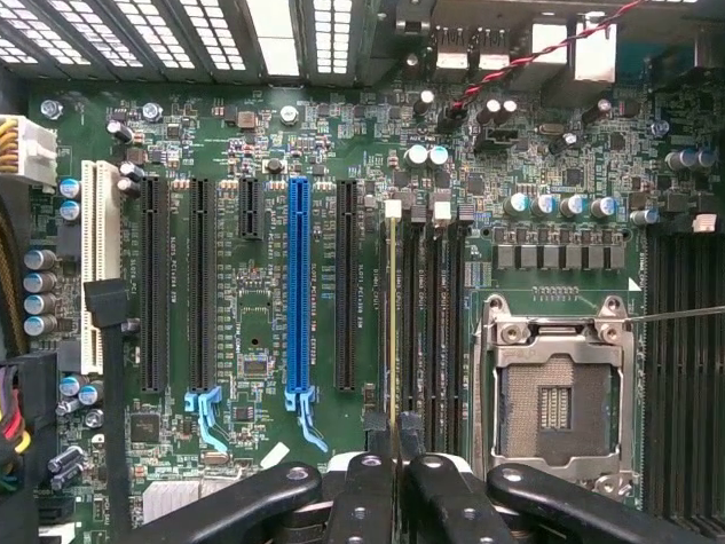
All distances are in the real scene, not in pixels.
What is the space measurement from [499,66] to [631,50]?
0.062 metres

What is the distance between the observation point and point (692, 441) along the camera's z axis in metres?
0.206

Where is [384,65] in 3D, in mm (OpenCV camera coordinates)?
(9, -90, 197)

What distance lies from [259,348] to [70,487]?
0.331 feet

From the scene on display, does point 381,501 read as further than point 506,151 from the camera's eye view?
No

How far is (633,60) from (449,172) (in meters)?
0.097

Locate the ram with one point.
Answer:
(394, 330)

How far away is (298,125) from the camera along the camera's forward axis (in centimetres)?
19.8

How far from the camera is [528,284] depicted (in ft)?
0.670

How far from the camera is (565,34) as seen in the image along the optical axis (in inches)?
7.00

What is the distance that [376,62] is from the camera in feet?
0.639

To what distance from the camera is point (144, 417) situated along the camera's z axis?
7.59 inches

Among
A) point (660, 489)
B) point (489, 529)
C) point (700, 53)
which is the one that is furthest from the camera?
point (660, 489)

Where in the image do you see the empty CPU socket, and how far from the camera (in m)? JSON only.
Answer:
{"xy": [559, 393], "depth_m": 0.203}

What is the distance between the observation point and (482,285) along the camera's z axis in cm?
20.3

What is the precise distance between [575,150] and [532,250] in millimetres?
52

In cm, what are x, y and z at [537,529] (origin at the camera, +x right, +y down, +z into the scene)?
(3.7, 5.4, 9.4)

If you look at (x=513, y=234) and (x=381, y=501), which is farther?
(x=513, y=234)

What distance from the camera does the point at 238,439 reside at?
0.196 meters
